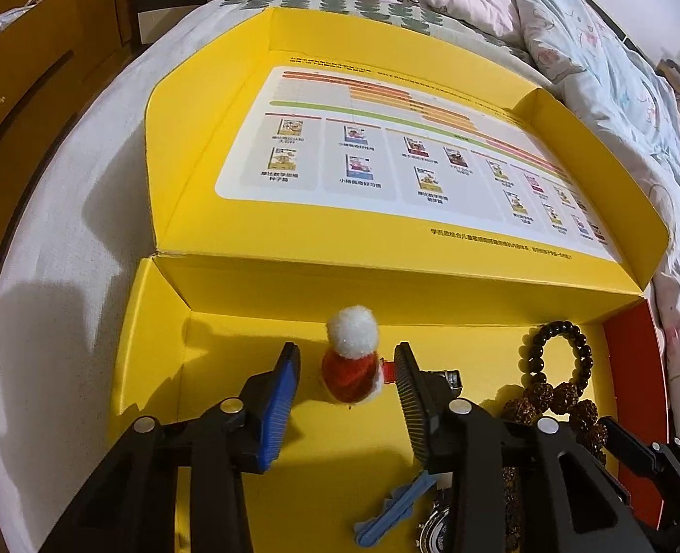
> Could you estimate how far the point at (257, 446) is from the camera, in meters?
0.065 meters
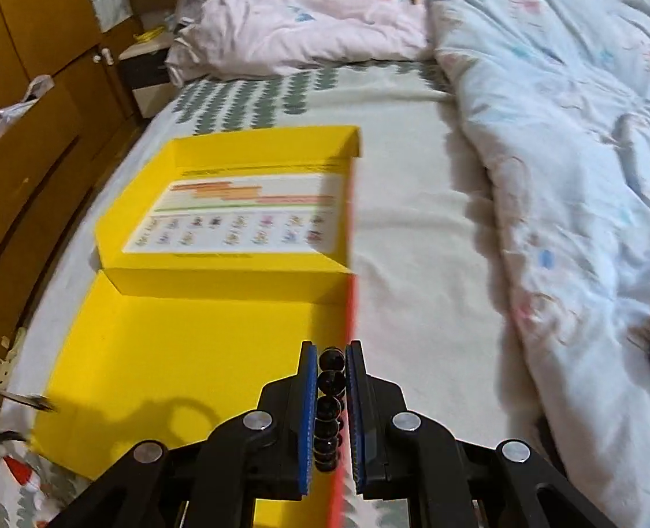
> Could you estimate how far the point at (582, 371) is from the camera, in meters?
0.253 meters
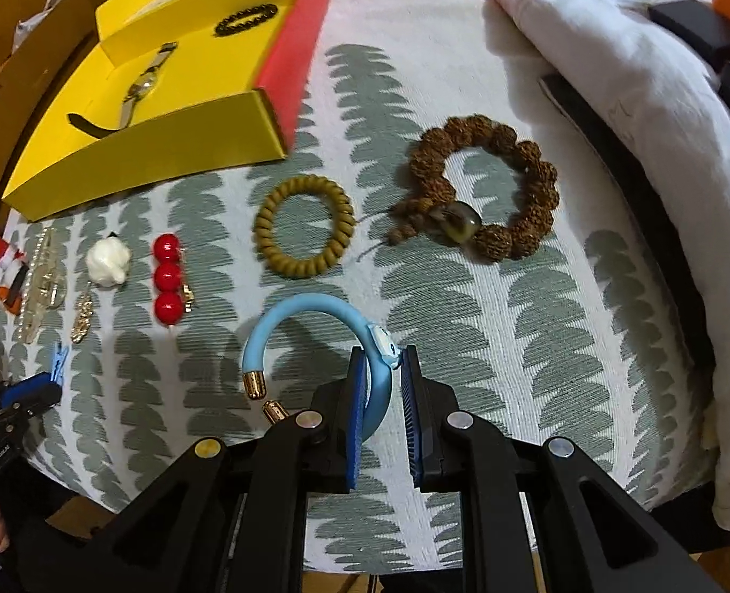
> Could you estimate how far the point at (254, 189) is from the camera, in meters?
0.182 meters
